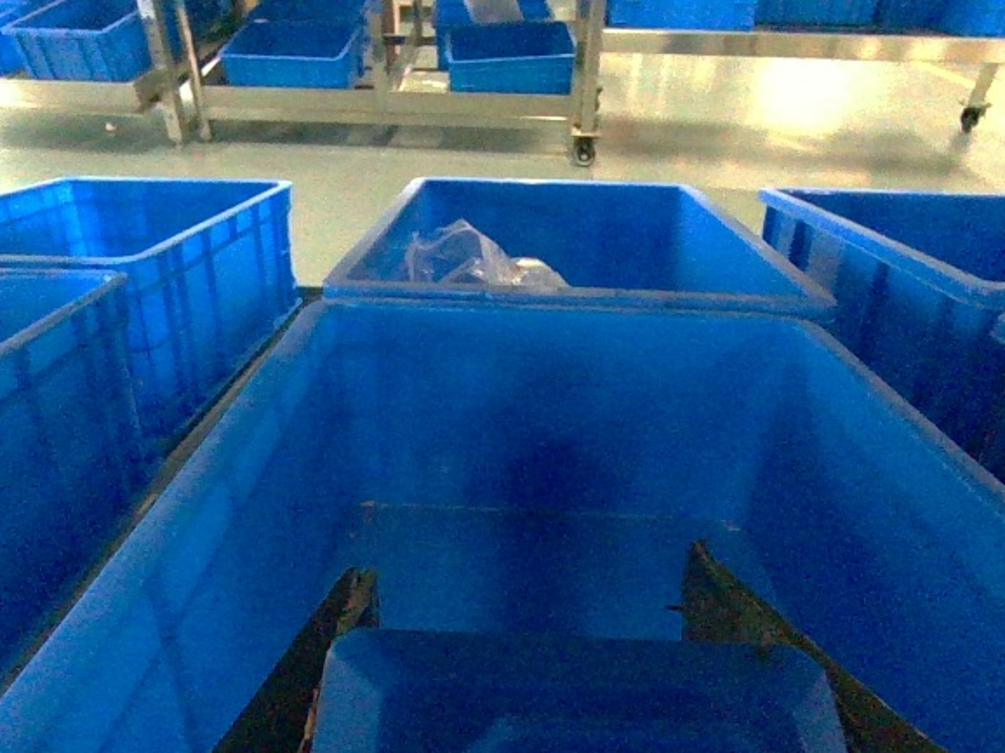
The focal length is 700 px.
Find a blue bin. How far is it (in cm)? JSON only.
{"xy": [654, 256], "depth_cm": 87.7}
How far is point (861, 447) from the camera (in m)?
0.345
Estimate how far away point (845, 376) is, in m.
0.366
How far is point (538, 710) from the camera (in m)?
0.059
